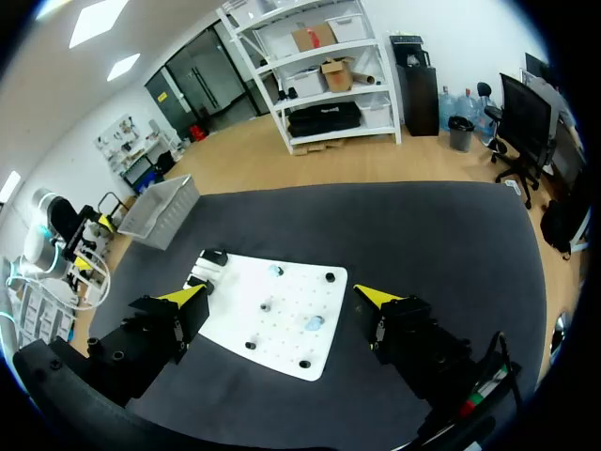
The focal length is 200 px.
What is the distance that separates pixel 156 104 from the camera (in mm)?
3331

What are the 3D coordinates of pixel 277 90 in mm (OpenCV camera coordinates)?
(-175, -2197, 2880)

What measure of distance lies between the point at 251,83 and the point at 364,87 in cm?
263.7

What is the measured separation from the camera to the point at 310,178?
1679 millimetres

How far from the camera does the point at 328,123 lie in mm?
1752

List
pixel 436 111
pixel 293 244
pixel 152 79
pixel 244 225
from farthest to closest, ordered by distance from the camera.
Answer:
pixel 152 79 → pixel 436 111 → pixel 244 225 → pixel 293 244

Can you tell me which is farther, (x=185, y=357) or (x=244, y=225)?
(x=244, y=225)

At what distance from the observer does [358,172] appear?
4.978ft

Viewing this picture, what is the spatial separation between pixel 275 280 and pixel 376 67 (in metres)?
2.08

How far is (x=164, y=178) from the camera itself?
3.41 metres

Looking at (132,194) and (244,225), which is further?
(132,194)

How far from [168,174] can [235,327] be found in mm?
4179

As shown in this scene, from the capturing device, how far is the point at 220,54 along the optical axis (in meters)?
2.57

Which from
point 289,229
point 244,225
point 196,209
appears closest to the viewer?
point 289,229

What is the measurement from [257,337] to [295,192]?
11.61 inches

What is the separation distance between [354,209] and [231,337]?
0.29 m

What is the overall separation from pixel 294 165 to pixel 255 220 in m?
1.57

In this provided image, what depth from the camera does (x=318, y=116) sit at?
1.75 metres

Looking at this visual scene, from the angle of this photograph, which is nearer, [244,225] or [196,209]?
[244,225]

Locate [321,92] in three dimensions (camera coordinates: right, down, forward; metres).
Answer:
(0.290, -1.088, 1.439)

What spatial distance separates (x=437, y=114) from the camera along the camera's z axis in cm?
126.3

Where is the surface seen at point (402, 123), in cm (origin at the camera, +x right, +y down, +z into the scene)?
(126.9, -106.4, 175.1)

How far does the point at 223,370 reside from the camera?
0.719 ft
